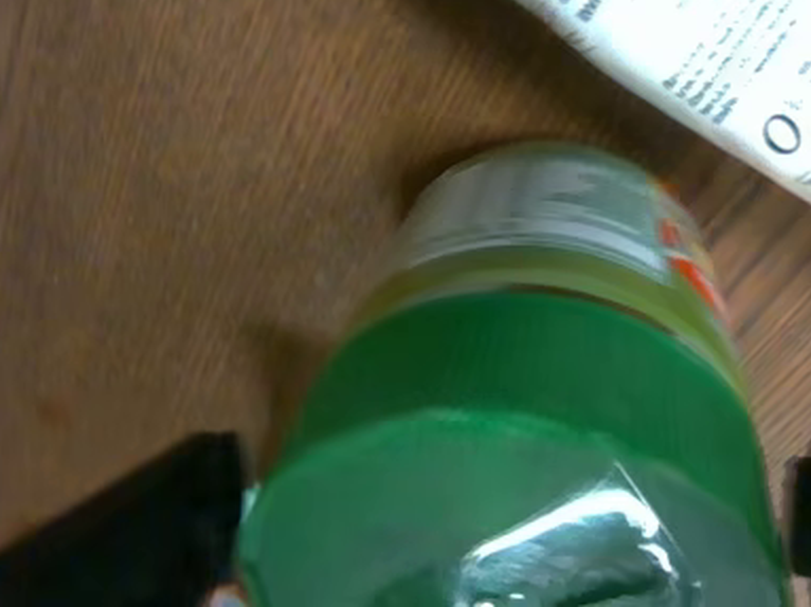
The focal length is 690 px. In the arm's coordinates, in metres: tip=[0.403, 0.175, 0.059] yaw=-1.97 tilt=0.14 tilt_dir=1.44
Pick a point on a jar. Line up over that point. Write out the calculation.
Jar: at (532, 417)
Spot straight below the gripper: (545, 249)
Error right in the picture ~ 0.006 m
Error up in the picture ~ 0.027 m (as if seen from straight overhead; perspective puts the point's pixel below the landing spot)
Picture right, in the arm's axes = (cos(yaw), sin(yaw)) = (cos(-1.97), sin(-1.97)) = (-0.389, -0.921)
Picture up, in the arm's axes = (-sin(yaw), cos(yaw)) = (0.921, -0.389)
Move = error right * picture right + error up * picture up = 0.006 * (-0.389, -0.921) + 0.027 * (0.921, -0.389) = (0.023, -0.016) m
Target = tip + move = (0.403, 0.175) + (0.023, -0.016) = (0.426, 0.159) m
Distance to move = sqrt(0.023**2 + (-0.016)**2) = 0.028 m
Already lined up (within 0.02 m)? 0.028 >= 0.02, so no
